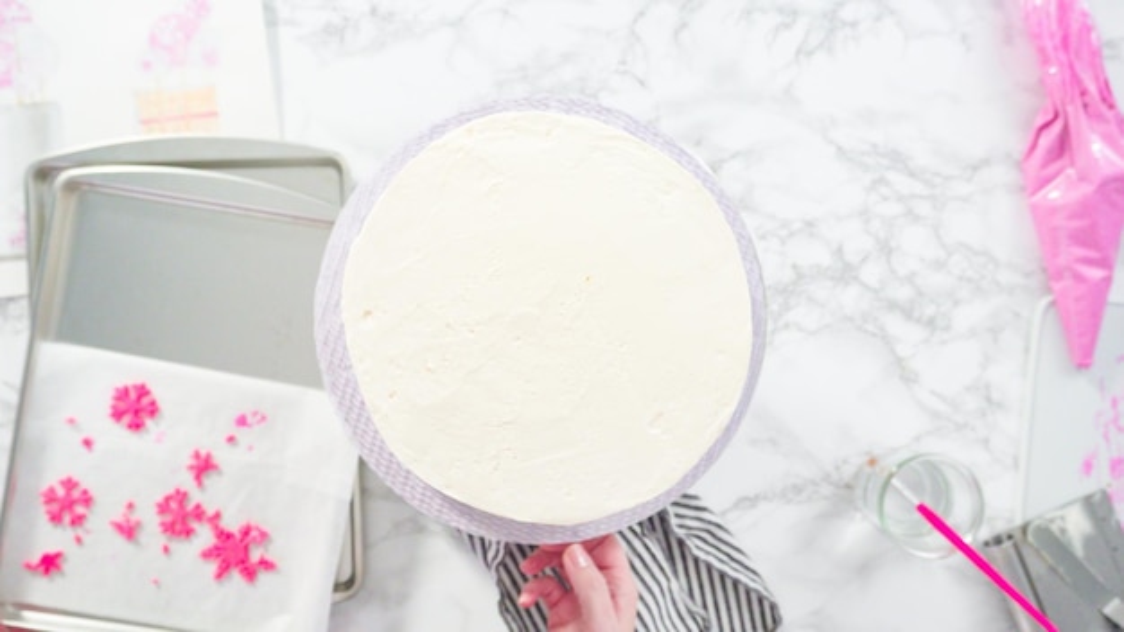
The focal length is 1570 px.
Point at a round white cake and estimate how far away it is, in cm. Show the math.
Position in the image: (546, 316)
Opposite edges: (417, 155), (676, 482)
Apparent size = √((676 - 417)² + (482 - 155)²) = 417 px
True size ≈ 22.4 cm
Depth = focal length · true size / apparent size = 1570 · 22.4 / 417 = 84.3 cm
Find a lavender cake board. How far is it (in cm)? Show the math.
Position in the image: (349, 381)
Opposite edges: (345, 421), (740, 219)
Apparent size = √((740 - 345)² + (421 - 219)²) = 444 px
True size ≈ 24.6 cm
Depth = focal length · true size / apparent size = 1570 · 24.6 / 444 = 87.0 cm
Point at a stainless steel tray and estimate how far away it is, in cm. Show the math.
Position in the image: (223, 160)
Opposite edges: (151, 139), (360, 580)
Apparent size = √((360 - 151)² + (580 - 139)²) = 488 px
True size ≈ 33.2 cm
Depth = focal length · true size / apparent size = 1570 · 33.2 / 488 = 106.8 cm
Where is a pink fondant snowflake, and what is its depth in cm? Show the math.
Position in the image: (237, 552)
Opposite edges: (205, 548), (275, 564)
Apparent size = √((275 - 205)² + (564 - 548)²) = 72 px
True size ≈ 4.7 cm
Depth = focal length · true size / apparent size = 1570 · 4.7 / 72 = 102.5 cm
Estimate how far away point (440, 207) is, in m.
0.841
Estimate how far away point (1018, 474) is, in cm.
117.7
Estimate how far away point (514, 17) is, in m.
1.123
